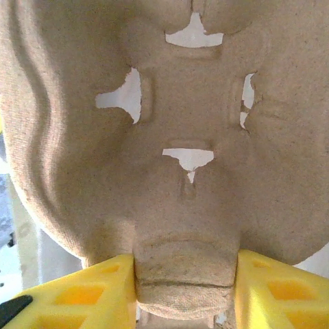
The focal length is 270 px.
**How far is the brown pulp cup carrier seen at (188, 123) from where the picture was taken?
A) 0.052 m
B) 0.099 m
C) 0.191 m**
B) 0.099 m

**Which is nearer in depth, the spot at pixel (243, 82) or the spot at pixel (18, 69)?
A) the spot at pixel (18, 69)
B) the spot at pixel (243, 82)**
A) the spot at pixel (18, 69)

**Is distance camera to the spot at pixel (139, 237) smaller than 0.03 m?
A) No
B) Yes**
A) No

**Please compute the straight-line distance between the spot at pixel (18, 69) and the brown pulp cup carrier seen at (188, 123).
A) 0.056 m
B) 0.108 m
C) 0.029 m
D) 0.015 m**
A) 0.056 m

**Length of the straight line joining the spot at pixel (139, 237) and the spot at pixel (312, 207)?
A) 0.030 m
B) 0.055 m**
B) 0.055 m

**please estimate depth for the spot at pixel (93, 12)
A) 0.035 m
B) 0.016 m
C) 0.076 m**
C) 0.076 m

